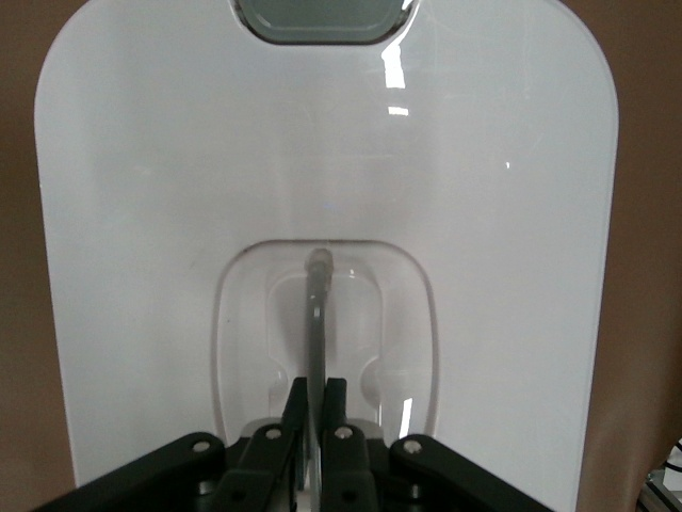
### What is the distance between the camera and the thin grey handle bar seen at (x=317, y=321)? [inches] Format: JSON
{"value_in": 6.3}

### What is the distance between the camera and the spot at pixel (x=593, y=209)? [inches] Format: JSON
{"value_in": 6.6}

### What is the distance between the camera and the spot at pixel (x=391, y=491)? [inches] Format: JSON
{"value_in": 4.3}

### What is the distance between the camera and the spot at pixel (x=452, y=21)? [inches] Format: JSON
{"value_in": 6.0}

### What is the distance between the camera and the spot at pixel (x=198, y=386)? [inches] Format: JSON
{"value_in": 7.1}

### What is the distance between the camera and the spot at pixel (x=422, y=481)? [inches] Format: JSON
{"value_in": 4.0}

